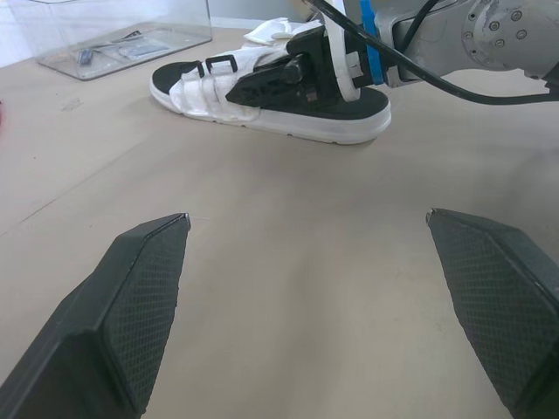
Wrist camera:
dist the surface at (285, 92) to the surface at (273, 202) = 9.9 centimeters.
the surface at (273, 202) distance to camera = 24.9 centimeters.
line length the surface at (312, 211) to the surface at (224, 100) = 15.1 centimeters.
farther from camera (the surface at (312, 211) vs the surface at (497, 352)) = The surface at (312, 211).
